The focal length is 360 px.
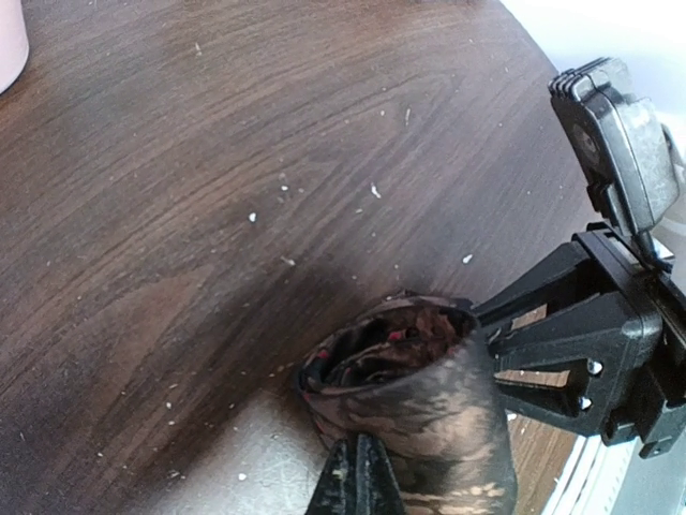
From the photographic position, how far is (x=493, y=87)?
27.3 centimetres

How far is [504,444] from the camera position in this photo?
9.4cm

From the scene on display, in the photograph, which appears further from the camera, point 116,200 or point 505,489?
point 116,200

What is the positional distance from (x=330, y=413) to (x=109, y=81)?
0.572 ft

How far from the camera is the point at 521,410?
132 millimetres

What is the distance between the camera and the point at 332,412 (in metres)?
0.095

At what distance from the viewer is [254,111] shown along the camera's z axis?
0.163 meters

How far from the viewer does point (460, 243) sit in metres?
0.206

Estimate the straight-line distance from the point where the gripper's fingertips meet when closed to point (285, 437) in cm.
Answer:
5.5

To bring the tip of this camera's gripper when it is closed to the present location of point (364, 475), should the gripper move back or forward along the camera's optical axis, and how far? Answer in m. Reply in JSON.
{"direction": "back", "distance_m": 0.022}

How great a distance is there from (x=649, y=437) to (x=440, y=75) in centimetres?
25.8

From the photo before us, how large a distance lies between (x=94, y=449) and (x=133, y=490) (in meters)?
0.022

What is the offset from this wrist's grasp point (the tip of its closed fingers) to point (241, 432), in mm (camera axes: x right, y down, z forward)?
(-45, 14, 36)

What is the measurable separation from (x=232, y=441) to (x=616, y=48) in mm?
561

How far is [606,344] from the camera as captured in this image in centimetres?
9.8

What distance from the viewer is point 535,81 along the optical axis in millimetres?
325

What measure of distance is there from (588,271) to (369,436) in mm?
117

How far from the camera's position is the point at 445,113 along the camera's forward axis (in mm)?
230

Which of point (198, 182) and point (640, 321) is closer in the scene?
point (640, 321)

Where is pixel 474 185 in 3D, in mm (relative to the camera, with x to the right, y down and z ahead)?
(80, -54, 225)

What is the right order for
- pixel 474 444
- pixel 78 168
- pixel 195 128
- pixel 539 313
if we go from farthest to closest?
pixel 539 313
pixel 195 128
pixel 78 168
pixel 474 444

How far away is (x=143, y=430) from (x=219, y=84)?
0.161m

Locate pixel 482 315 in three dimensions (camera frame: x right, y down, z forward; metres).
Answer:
(0.055, 0.021, 0.146)

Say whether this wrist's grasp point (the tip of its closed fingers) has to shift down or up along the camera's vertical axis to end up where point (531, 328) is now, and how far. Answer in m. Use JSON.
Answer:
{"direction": "up", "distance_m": 0.030}

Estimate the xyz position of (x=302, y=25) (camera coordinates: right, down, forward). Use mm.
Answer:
(-32, -152, 191)

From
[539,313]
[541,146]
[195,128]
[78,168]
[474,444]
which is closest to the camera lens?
[474,444]

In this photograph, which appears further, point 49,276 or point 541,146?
point 541,146
